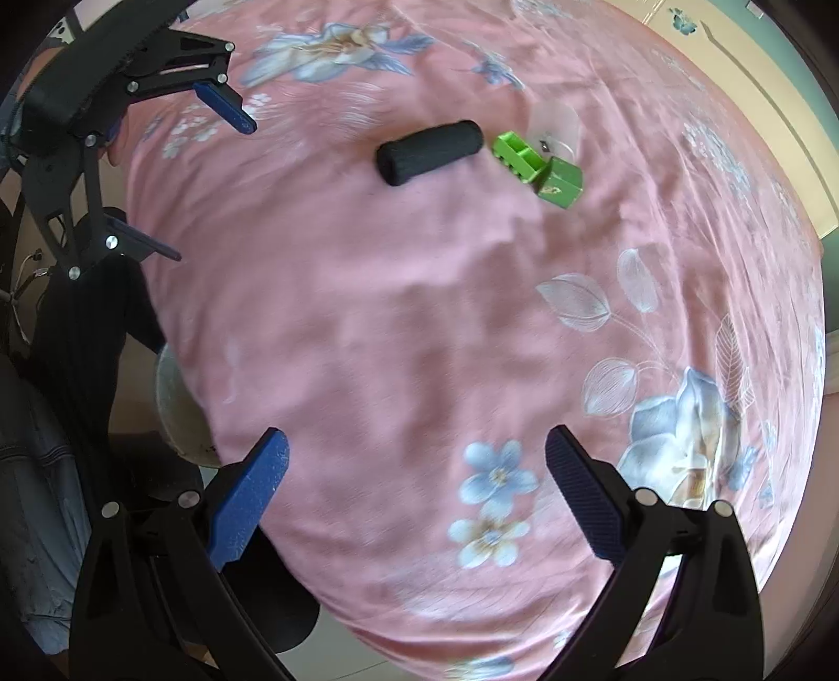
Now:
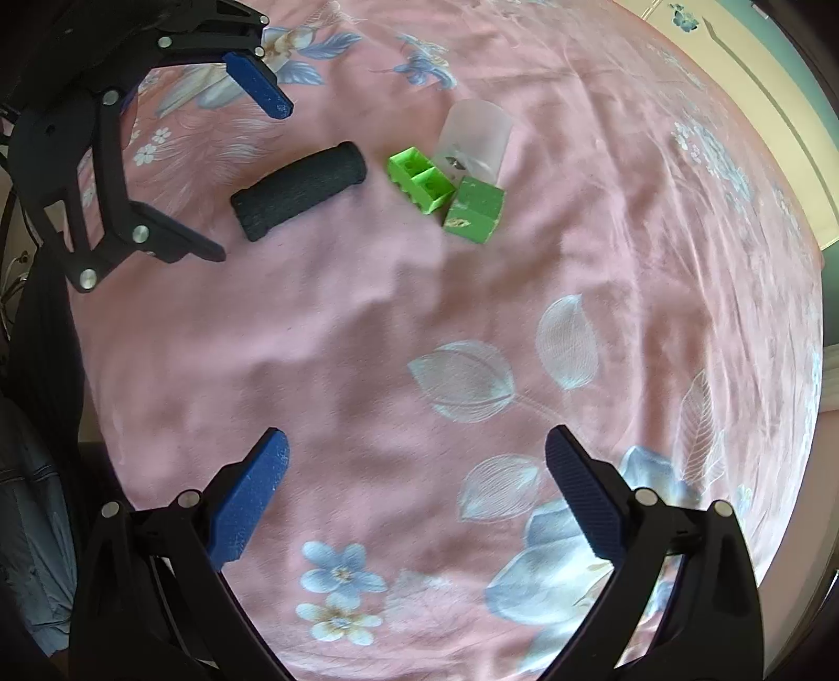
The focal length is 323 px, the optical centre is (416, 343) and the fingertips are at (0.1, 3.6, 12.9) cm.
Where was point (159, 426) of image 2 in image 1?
[298, 348]
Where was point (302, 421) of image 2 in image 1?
[458, 331]
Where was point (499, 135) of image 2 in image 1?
[574, 129]
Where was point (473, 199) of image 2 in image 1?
[563, 172]
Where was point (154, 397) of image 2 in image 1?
[294, 318]
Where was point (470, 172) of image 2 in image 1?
[556, 153]
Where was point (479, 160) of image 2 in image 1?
[565, 144]
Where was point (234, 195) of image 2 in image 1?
[383, 145]
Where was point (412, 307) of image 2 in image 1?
[529, 248]
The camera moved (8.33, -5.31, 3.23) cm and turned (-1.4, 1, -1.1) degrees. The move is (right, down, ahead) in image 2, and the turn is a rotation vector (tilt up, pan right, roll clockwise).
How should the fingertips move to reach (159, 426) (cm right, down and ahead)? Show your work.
Same point in image 1: (298, 348)
Lens distortion: too large to triangulate
Depth ≈ 14.3 cm
Right of the camera ≈ -15.4 cm
Down from the camera ≈ 5.0 cm
From the fingertips = (right, down, depth) - fingertips = (-15.4, 5.0, 14.3) - (0.1, 3.6, 12.9) = (-15.5, 1.4, 1.4) cm
Between the fingers? no
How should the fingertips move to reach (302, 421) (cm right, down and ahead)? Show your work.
Same point in image 1: (458, 331)
Lens distortion: small
Without the rotation = (458, 331) rotated by (1.4, -1, 1.1) degrees = (453, 324)
Disparity in x = 453 - 302 = 151 px
Pixels from centre = 453 - 416 = 37 px
Depth = (focal length * move right - pixels from centre * move ahead) / disparity = (323 * 8.33 - 37 * 3.23) / 151 = (2690.59 - 119.51) / 151 = 2571.08 / 151 = 17.0 cm
Right of the camera ≈ -6.4 cm
Down from the camera ≈ 4.4 cm
From the fingertips = (right, down, depth) - fingertips = (-6.4, 4.4, 17.0) - (0.1, 3.6, 12.9) = (-6.5, 0.8, 4.1) cm
Between the fingers? no
